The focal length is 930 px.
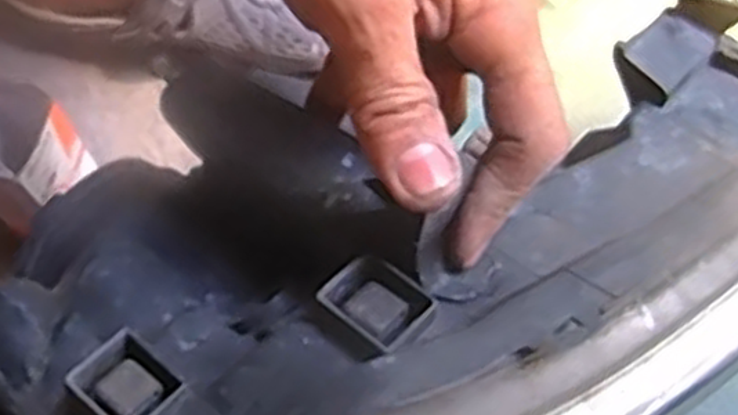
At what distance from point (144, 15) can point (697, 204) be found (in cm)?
35.4

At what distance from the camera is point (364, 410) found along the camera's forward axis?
0.842 feet

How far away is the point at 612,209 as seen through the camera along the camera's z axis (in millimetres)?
309

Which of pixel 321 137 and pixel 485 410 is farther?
pixel 321 137

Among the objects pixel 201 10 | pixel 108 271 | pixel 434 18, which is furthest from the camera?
pixel 201 10

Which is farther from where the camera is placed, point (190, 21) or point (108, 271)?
point (190, 21)

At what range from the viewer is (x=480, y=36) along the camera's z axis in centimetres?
26.2

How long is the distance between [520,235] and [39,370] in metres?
0.169

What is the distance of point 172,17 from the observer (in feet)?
1.808

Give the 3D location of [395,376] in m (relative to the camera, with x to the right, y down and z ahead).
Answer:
(0.008, 0.047, 0.260)

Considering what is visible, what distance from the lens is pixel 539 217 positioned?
306 millimetres

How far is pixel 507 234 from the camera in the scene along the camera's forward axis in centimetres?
30.2

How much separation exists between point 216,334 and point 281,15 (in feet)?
0.977

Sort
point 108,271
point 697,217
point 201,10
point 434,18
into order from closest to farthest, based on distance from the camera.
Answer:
point 434,18 < point 697,217 < point 108,271 < point 201,10

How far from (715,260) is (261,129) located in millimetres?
157

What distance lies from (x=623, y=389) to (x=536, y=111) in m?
0.096

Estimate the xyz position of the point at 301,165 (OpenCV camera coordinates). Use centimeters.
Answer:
(-2.3, -1.4, 31.5)

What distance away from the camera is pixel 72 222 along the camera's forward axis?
38.7 centimetres

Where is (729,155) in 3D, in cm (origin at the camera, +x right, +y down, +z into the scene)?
(12.8, -1.8, 33.0)

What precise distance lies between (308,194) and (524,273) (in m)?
0.074

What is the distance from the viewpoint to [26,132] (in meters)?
0.489

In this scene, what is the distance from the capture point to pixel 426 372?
26.2 cm

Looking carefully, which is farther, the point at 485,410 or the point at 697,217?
the point at 697,217
